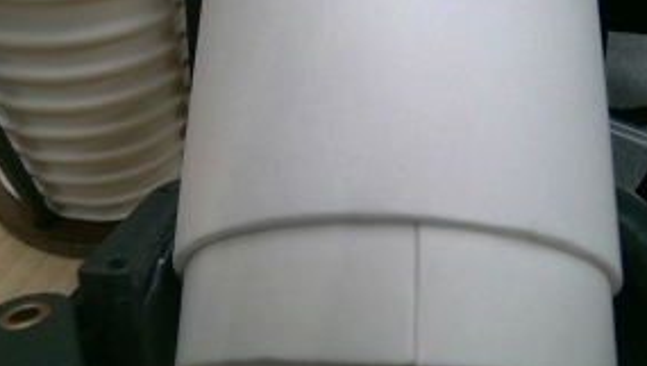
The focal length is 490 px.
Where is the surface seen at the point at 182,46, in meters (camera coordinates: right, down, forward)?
(-0.045, -0.044, 0.159)

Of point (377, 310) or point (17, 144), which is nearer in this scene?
point (377, 310)

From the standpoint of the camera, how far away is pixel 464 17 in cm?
6.3

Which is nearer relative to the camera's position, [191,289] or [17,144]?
[191,289]

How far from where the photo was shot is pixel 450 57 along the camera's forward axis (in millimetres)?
61

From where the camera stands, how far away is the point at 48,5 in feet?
0.405

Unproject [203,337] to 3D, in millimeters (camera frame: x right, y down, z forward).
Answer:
(-16, 20, 64)

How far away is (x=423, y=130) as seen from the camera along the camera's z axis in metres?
0.059

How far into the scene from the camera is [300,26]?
6.5cm

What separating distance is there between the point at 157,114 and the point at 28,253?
85 millimetres

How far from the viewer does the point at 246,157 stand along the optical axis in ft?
0.213

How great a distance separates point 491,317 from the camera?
0.055 meters

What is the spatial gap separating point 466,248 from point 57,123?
14.1cm

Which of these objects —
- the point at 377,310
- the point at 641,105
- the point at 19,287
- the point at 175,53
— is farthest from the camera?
the point at 641,105

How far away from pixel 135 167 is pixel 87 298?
12.0cm

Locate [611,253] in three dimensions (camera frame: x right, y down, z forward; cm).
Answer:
(3.9, 1.0, 6.6)

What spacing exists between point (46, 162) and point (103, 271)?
0.121 metres

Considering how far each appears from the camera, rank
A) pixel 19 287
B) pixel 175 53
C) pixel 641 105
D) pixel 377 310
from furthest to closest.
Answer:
pixel 641 105 > pixel 19 287 > pixel 175 53 > pixel 377 310

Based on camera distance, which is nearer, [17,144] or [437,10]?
[437,10]

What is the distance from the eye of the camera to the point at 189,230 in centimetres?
7.0

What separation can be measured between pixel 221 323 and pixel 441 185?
0.032 meters

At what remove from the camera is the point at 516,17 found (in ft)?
0.212
